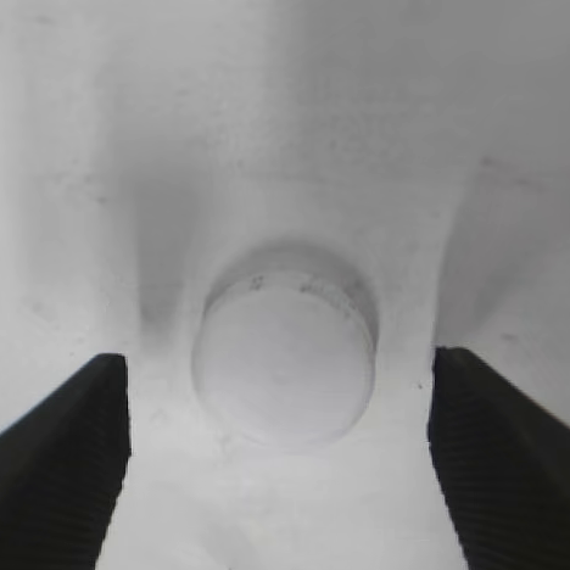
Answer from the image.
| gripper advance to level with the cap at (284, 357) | 8 mm. |
